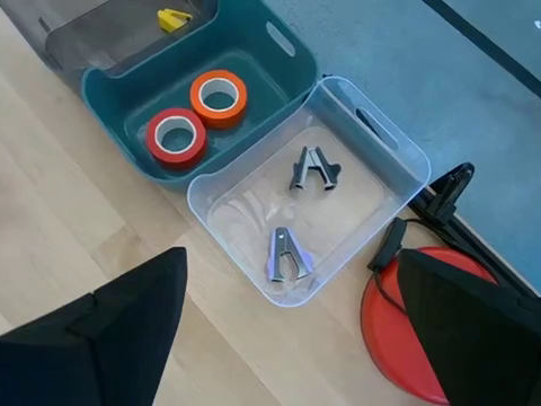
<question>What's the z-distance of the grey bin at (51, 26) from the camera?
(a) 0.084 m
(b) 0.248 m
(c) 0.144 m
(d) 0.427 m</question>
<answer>d</answer>
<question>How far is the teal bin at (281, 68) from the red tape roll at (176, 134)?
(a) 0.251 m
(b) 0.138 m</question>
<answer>b</answer>
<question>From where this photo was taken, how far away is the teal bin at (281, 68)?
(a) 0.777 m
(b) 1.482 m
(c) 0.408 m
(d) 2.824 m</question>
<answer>c</answer>
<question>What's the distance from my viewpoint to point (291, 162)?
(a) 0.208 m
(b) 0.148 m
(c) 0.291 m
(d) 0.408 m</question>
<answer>d</answer>
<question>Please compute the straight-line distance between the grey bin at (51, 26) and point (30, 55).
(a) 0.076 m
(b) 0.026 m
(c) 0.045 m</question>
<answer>c</answer>
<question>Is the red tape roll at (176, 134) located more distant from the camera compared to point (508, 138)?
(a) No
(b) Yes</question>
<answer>a</answer>
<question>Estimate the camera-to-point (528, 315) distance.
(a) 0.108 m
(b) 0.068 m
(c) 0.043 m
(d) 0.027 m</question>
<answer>b</answer>
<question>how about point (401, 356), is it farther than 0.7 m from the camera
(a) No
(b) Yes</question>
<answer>a</answer>
